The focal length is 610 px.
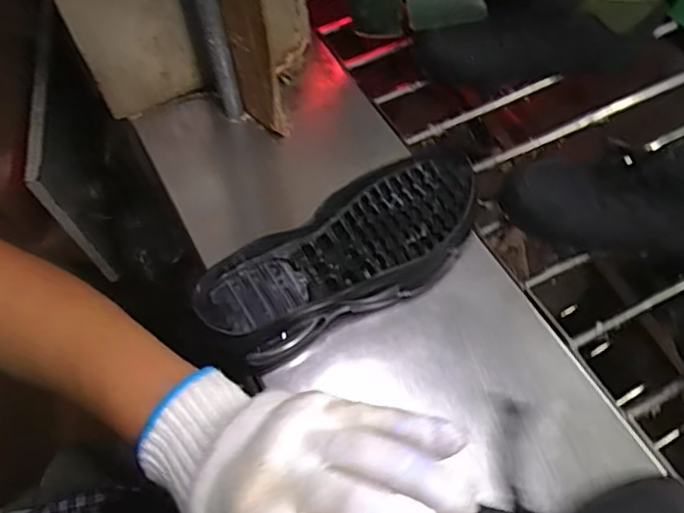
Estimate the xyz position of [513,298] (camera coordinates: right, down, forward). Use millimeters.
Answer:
(149, 37, 528)

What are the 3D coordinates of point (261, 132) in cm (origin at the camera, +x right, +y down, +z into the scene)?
(-8.9, -13.7, 66.7)

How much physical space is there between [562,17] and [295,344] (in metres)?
0.436

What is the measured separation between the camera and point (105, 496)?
0.543 m

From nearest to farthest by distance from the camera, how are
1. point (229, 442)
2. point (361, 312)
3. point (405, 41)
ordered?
point (229, 442)
point (361, 312)
point (405, 41)

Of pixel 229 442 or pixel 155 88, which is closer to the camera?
pixel 229 442

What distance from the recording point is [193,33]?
1.975 ft

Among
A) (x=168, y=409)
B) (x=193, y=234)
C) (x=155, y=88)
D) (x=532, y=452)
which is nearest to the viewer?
(x=168, y=409)

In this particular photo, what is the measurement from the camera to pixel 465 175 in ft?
1.810

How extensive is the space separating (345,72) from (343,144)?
0.288 feet

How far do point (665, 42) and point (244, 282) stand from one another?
61.8 cm

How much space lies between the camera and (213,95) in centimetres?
66.4

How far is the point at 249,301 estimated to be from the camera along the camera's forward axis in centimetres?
52.2

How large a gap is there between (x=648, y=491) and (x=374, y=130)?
48.1 cm

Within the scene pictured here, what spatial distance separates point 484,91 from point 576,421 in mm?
406

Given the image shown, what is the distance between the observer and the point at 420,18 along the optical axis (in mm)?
694

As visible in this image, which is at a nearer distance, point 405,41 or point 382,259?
point 382,259

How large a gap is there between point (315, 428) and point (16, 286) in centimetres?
22.8

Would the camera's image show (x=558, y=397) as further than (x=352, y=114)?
No

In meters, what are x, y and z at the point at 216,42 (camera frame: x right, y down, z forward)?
(-0.117, -0.199, 0.566)

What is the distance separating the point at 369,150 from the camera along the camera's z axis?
28.96 inches

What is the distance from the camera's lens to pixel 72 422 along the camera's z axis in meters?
0.608

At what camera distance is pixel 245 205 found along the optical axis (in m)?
0.745
